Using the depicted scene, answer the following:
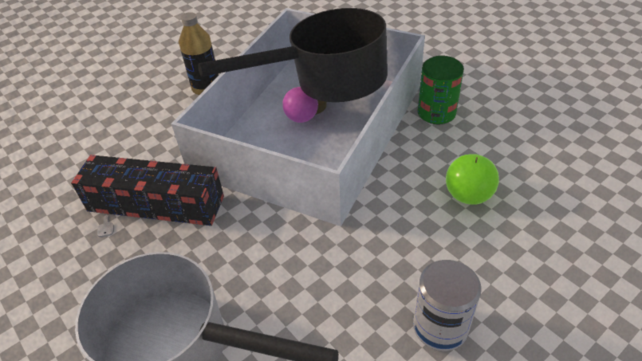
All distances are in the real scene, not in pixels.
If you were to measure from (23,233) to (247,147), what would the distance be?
40.8 centimetres

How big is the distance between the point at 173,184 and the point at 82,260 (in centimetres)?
18.6

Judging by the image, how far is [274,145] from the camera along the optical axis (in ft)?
3.267

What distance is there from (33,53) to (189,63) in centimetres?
46.8

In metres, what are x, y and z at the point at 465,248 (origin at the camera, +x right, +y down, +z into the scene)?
(0.221, 0.104, 0.817)

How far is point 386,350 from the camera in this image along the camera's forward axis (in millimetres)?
709

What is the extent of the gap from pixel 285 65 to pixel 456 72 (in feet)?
1.297

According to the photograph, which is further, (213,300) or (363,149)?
(363,149)

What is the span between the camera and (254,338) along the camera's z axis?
0.613m

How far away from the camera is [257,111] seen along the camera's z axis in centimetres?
106.9

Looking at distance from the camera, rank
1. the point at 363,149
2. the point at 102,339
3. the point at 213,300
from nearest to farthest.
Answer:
the point at 213,300 < the point at 102,339 < the point at 363,149

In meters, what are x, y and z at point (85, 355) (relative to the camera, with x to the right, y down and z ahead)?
(-0.276, 0.205, 0.622)

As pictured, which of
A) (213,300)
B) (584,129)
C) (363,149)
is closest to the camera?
(213,300)

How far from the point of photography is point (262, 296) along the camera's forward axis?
0.776m

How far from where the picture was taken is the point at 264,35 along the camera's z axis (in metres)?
1.052

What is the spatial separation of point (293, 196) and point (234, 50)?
51.9 centimetres

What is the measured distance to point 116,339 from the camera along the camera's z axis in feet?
2.410

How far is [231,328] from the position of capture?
632 millimetres

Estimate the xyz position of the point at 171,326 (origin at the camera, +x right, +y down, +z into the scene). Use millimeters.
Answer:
(-209, 204, 744)

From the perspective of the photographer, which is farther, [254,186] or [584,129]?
[584,129]

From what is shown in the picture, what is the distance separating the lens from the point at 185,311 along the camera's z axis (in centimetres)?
75.9

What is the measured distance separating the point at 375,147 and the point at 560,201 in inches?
12.35
